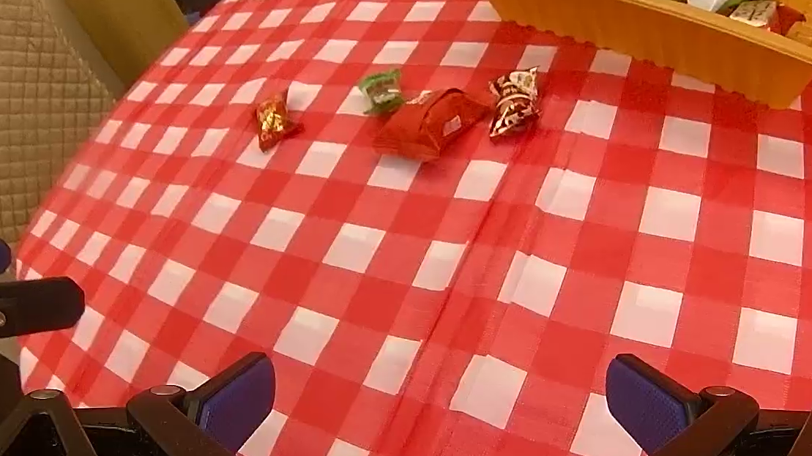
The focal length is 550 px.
[request] Looking at the picture, what's the actual width of the red snack packet at (432, 119)?
[reply] Best guess: 3.3 cm.
[request] How long is the red snack packet at (432, 119) at its longest point?
[reply] Roughly 5.5 cm at its longest.
